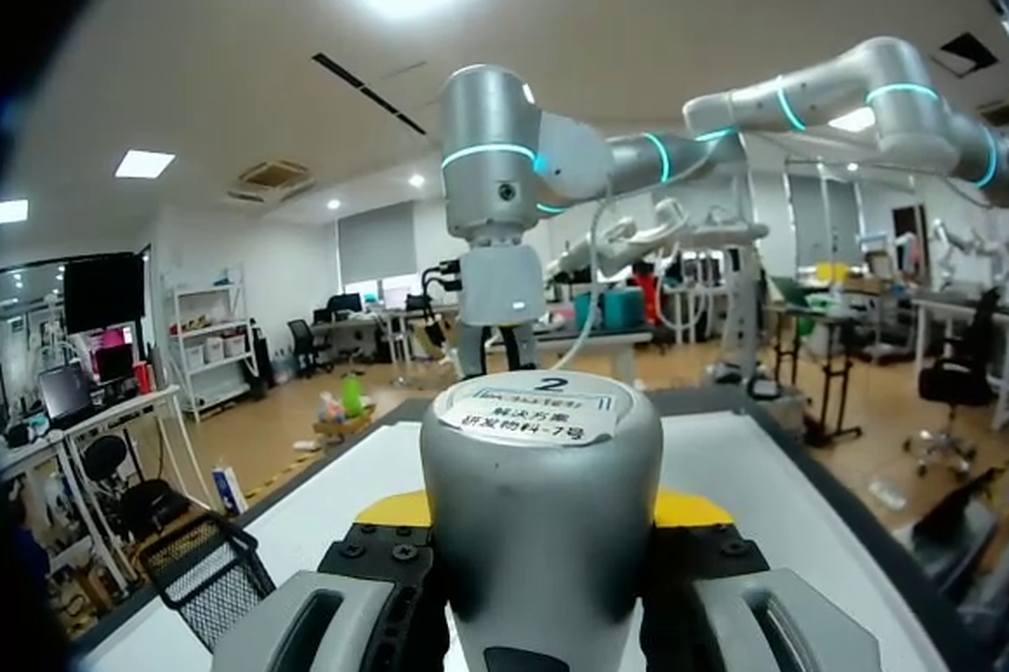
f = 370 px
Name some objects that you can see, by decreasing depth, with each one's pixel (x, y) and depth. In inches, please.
black monitor: [351, 303], 201.4 in
white desk: [355, 325], 190.8 in
black office chair: [311, 355], 186.5 in
teal storage box: [622, 308], 59.6 in

